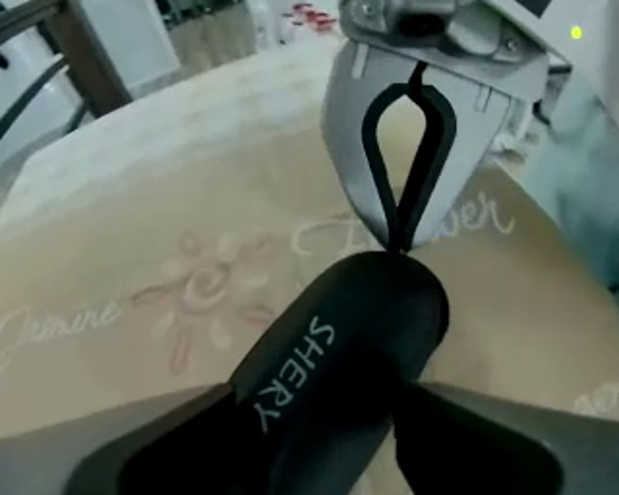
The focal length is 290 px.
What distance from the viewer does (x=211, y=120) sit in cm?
31.5

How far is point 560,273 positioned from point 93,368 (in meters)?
0.32

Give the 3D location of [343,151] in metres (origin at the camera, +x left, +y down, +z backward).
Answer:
(-0.017, -0.047, -0.137)

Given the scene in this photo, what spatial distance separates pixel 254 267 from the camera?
0.20 meters

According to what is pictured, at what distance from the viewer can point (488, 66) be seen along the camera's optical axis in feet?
0.35

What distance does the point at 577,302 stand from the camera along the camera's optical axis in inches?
5.66

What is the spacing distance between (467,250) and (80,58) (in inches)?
54.82

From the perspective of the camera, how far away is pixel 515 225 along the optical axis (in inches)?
7.17

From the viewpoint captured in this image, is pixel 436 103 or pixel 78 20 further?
pixel 78 20

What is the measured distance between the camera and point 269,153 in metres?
0.26

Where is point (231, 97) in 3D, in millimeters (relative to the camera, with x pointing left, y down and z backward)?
(101, -193, -342)

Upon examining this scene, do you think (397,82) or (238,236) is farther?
(238,236)

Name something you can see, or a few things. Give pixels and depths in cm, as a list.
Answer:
- case (318, 379): 9.8 cm

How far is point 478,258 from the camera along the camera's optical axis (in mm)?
174

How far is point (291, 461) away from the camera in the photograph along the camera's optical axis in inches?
3.34

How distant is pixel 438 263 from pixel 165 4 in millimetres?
5073

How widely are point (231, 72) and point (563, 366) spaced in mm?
501

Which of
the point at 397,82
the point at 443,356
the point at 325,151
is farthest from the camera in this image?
the point at 325,151
